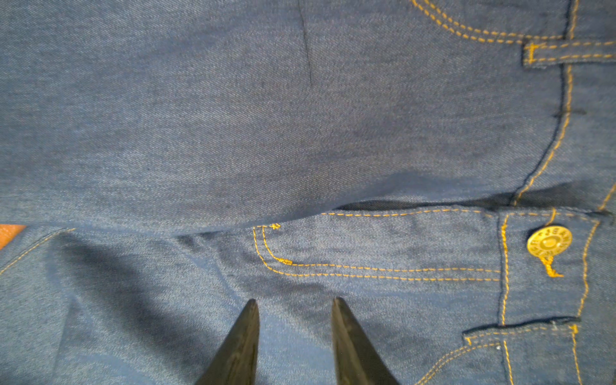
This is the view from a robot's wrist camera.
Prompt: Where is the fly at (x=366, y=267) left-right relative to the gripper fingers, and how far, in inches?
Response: 2.0 in right

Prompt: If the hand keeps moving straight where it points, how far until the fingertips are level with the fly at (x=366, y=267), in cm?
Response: approx. 4.8 cm

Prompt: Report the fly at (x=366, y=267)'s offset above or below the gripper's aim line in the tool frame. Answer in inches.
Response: 1.0 in down

